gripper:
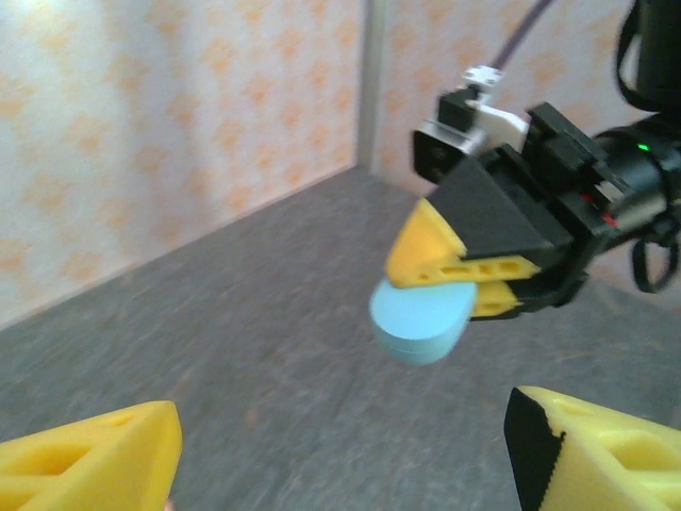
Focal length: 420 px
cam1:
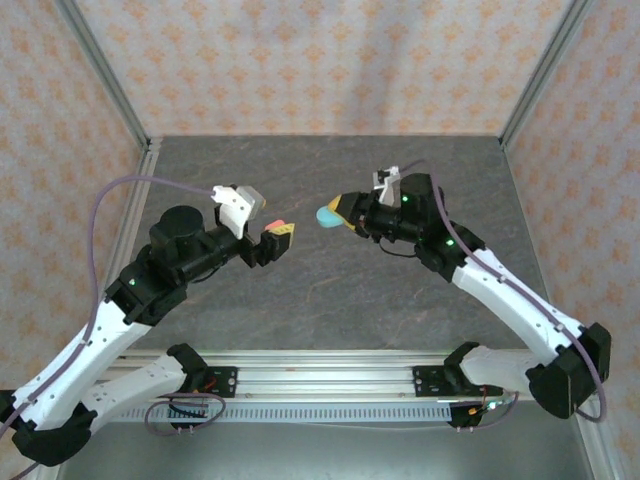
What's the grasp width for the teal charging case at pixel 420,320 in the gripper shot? My estimate is 44 millimetres.
